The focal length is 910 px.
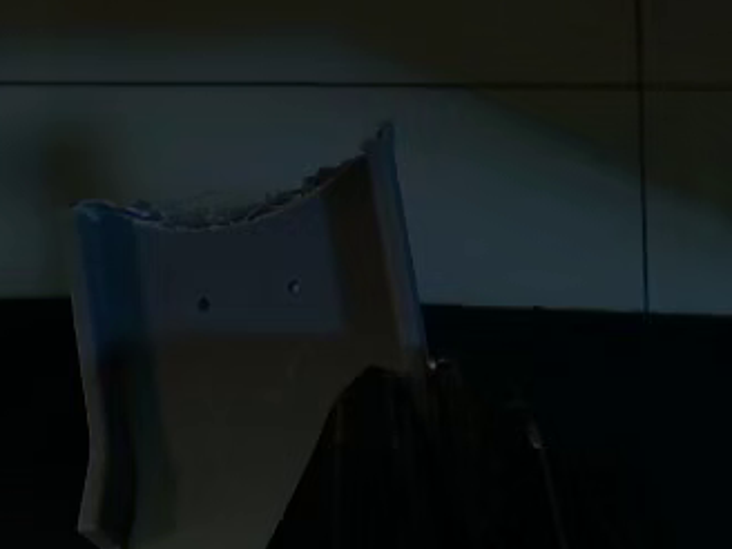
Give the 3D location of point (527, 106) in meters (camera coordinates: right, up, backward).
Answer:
(0.127, 0.134, -0.705)

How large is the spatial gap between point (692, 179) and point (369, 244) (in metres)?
0.610

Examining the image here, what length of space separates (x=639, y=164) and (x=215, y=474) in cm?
61.9

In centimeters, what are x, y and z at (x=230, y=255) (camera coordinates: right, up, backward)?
(-2.2, 0.4, -14.9)

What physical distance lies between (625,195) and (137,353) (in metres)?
0.597

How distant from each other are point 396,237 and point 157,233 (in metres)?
0.042

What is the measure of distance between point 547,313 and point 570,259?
43 millimetres

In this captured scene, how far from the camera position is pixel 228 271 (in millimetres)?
147

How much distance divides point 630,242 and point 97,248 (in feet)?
1.916

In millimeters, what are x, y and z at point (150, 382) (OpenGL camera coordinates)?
(-34, -17, -142)

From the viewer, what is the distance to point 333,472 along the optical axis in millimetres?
89

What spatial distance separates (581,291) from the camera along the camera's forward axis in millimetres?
672

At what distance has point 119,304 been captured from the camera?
0.484 feet

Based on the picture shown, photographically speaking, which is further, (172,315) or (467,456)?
(172,315)

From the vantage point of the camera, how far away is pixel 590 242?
0.680m

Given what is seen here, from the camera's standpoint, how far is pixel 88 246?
15.0cm

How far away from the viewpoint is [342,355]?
5.29 inches

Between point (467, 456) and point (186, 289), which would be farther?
point (186, 289)

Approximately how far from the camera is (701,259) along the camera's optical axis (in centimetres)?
68.0

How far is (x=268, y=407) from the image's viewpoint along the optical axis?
13.4 centimetres
